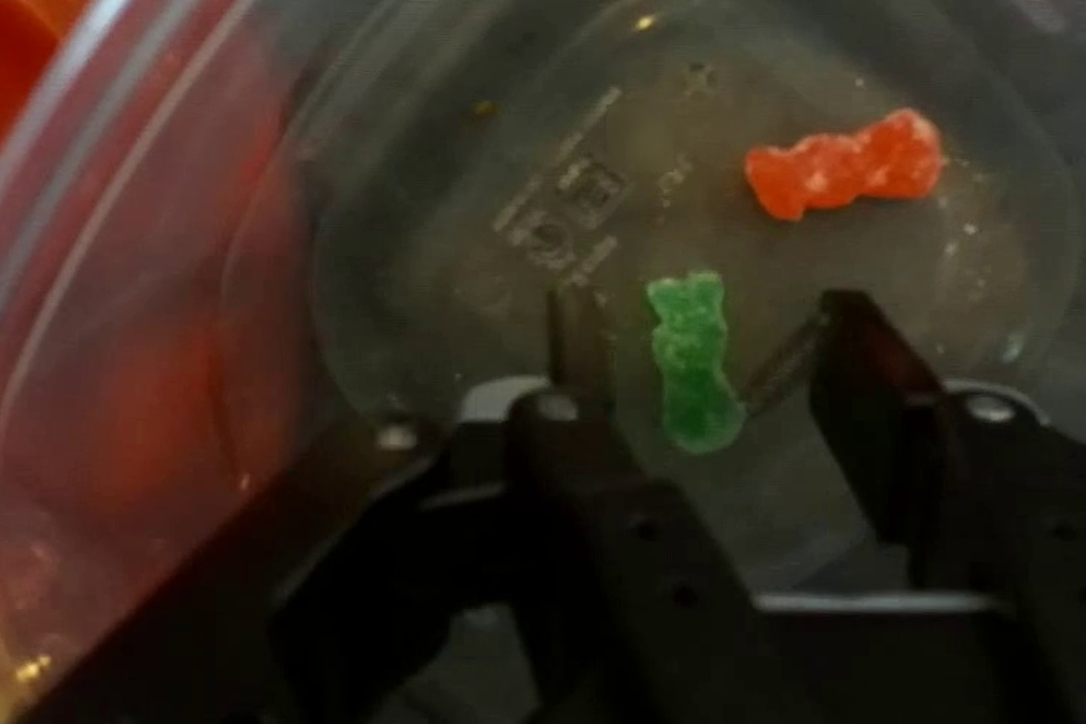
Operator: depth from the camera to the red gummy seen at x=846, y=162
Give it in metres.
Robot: 0.166 metres
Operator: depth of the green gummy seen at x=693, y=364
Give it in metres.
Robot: 0.179 metres
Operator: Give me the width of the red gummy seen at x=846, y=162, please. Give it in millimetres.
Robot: 11 millimetres
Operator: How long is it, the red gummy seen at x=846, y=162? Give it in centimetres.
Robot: 3.0 centimetres
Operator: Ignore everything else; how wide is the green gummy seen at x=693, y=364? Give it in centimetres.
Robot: 1.2 centimetres
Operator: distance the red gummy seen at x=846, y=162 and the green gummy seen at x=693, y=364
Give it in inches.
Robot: 1.6 inches
